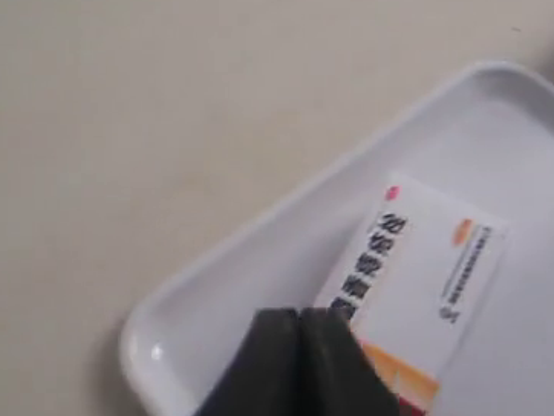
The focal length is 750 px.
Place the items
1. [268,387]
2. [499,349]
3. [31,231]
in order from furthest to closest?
[31,231] > [499,349] > [268,387]

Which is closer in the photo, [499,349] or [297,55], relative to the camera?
[499,349]

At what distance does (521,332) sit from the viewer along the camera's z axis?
1.101ft

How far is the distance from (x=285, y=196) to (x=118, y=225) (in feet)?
0.281

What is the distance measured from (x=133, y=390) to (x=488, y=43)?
0.877 feet

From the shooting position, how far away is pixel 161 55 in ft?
1.462

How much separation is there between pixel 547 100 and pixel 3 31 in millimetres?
324

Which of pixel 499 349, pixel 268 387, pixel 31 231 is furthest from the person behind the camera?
pixel 31 231

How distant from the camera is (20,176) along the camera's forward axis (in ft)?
1.335

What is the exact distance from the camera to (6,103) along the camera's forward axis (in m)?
0.435

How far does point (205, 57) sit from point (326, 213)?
132mm

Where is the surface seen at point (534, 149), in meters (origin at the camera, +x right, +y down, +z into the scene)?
(0.133, -0.030, 0.385)

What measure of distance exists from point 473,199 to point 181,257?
0.484ft

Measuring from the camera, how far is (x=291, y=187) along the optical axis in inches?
15.21

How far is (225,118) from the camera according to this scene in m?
0.415

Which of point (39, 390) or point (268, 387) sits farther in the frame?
point (39, 390)

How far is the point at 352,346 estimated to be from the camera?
0.104 meters

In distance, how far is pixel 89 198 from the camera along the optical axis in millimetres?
396

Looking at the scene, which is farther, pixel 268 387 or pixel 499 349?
pixel 499 349

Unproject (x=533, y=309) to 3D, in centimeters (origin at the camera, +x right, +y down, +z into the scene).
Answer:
(11.6, 4.6, 34.1)

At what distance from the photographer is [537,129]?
390 mm

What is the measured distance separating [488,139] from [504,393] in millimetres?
133

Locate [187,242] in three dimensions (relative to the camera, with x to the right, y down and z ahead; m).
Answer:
(-0.044, 0.017, 0.377)
